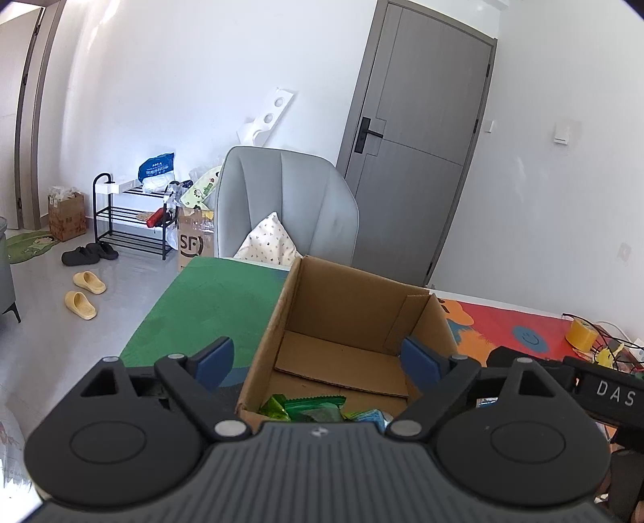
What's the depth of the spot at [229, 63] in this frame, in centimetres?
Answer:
146.5
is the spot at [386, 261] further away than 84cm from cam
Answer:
yes
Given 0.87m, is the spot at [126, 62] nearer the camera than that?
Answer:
no
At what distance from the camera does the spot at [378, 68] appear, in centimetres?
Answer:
149.9
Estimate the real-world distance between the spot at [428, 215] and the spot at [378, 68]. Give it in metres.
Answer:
1.025
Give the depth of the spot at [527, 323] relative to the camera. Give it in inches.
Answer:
20.6
